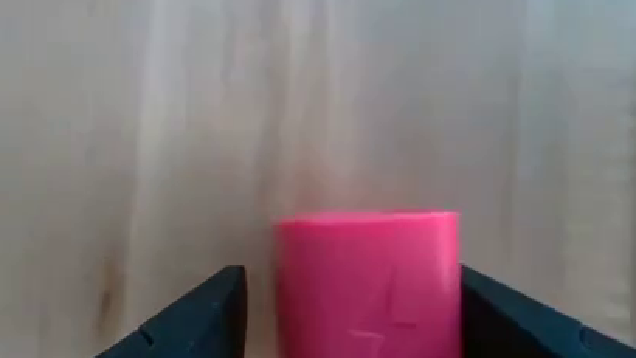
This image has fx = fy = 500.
Query: The pink block @ (x=371, y=323) — depth? A rough figure will do. Use a full sentence.
Result: From the lens, the pink block @ (x=371, y=323) is about 8 cm away.
Query: For this image, determine the depth of the surface at (x=404, y=250). A rough figure will do. Use a full sentence.
Result: The surface at (x=404, y=250) lies at roughly 8 cm from the camera.
Query: Distance from the surface at (x=404, y=250) to the surface at (x=400, y=141)? A rough figure will do. Use a full sentence.
Result: distance from the surface at (x=400, y=141) to the surface at (x=404, y=250) is roughly 4 cm
Query: How far into the scene is the surface at (x=624, y=45), counting from the camera? A rough figure will do. Use a full sentence.
Result: The camera is separated from the surface at (x=624, y=45) by 13 cm.
Query: Depth-wise, how much farther is the surface at (x=397, y=98) than the surface at (x=528, y=352)? A rough figure will do. Use a full sentence.
Result: The range offset of the surface at (x=397, y=98) beyond the surface at (x=528, y=352) is 5 cm.
